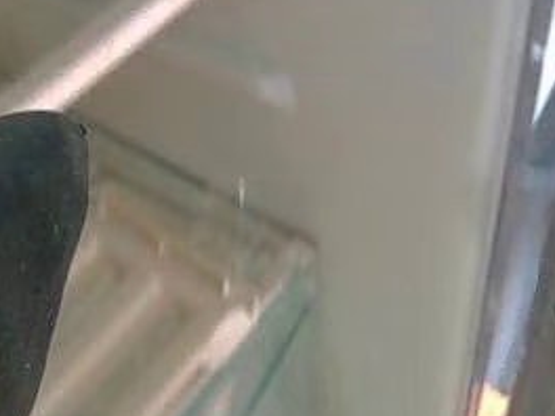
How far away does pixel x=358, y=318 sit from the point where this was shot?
About 0.428 m
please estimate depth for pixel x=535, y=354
About 0.379 m
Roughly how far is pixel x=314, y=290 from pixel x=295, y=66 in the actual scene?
About 0.151 m
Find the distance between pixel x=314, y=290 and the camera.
About 0.430 m
